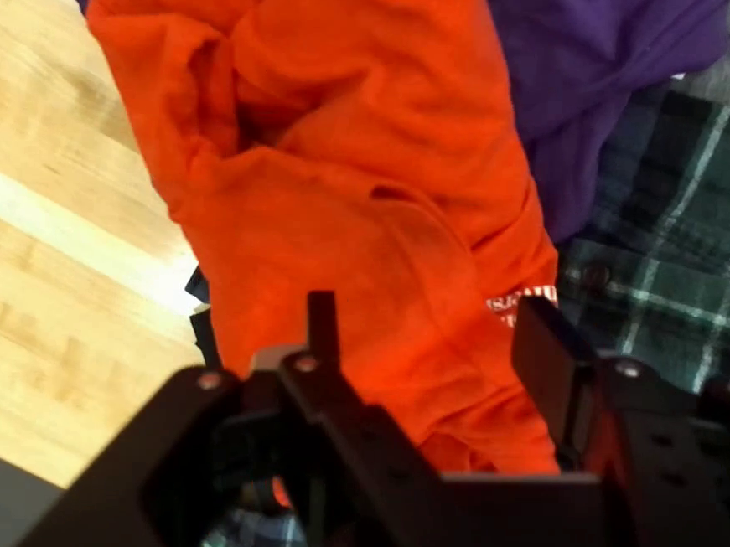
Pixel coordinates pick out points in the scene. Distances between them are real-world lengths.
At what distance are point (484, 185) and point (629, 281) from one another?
0.10 metres

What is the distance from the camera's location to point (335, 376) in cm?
11.9

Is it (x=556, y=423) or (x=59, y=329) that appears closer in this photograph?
(x=556, y=423)

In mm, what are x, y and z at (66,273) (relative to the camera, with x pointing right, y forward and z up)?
(-183, 366, 0)

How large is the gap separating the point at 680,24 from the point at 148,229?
0.28 metres

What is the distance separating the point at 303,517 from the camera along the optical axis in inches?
4.40

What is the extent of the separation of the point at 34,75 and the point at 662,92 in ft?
1.00

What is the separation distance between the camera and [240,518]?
36.1cm

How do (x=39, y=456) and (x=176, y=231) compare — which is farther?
(x=39, y=456)

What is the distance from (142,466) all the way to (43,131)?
30.3 centimetres

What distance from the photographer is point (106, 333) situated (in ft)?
1.26

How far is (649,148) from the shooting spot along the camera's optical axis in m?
0.26

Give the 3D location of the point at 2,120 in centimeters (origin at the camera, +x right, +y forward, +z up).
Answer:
(-20.2, 32.9, 8.6)

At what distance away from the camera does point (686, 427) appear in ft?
0.34

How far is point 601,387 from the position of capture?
122mm

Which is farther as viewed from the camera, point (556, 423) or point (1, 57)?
point (1, 57)

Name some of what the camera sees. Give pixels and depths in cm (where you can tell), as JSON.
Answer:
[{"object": "purple cloth", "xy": [579, 43], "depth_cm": 23.7}, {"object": "orange-red garment", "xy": [362, 244]}]

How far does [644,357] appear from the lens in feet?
0.85
